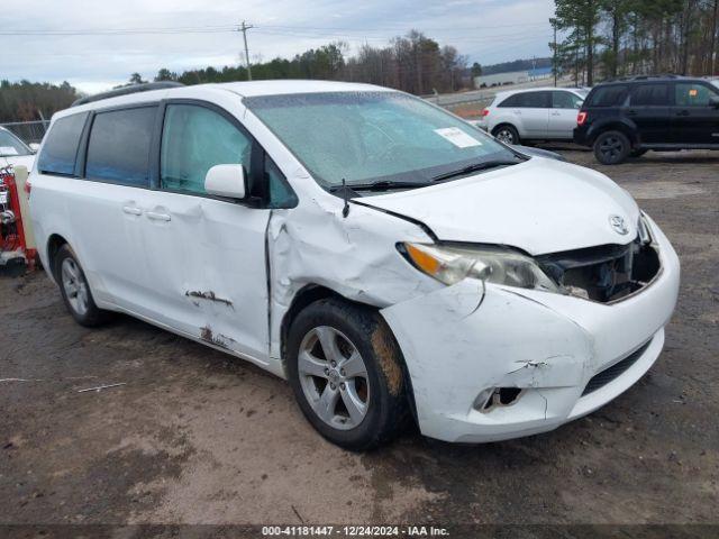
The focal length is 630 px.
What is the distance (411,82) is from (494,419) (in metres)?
66.0

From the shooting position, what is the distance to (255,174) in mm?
3207

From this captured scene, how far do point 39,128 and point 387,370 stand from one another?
824 inches

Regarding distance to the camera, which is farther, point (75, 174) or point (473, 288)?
point (75, 174)

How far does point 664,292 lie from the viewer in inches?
117

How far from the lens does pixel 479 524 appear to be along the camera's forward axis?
2482mm

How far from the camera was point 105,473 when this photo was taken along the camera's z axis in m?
3.11

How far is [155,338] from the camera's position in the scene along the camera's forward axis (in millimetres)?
4895

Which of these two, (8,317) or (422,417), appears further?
(8,317)

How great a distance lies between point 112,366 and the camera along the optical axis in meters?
4.43

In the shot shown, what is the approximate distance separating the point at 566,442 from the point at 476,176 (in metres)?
1.39

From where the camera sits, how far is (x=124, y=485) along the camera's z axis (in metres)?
2.99

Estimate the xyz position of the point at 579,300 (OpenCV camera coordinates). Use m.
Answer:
(0.89, 0.12, 2.55)

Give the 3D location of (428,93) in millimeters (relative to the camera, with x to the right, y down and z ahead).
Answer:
(7088, -18037, 64875)

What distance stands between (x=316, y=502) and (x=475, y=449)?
2.62ft

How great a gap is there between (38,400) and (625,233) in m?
3.58

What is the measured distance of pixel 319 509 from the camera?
2.68m

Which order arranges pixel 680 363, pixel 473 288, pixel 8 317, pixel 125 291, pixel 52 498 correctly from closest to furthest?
pixel 473 288, pixel 52 498, pixel 680 363, pixel 125 291, pixel 8 317

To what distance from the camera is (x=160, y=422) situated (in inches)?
140

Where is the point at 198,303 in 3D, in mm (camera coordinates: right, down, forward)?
(-944, 201, 3701)

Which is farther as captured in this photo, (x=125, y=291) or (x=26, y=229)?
(x=26, y=229)

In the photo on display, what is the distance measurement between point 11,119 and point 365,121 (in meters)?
37.7

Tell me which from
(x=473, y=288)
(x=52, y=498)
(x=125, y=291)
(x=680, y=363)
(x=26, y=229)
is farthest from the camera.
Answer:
(x=26, y=229)
